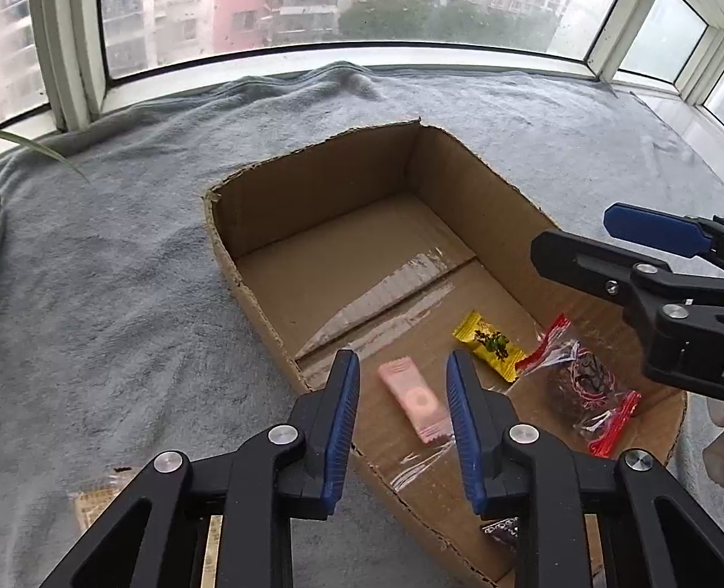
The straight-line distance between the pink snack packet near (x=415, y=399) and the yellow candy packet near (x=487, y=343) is 2.2 inches.
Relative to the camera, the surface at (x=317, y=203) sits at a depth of 9.6 inches.
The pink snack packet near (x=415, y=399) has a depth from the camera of 8.0 inches.
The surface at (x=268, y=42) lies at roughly 13.9 inches from the camera.
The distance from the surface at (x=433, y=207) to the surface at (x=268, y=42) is 10.8 inches.
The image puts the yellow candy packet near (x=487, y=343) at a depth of 8.7 inches.
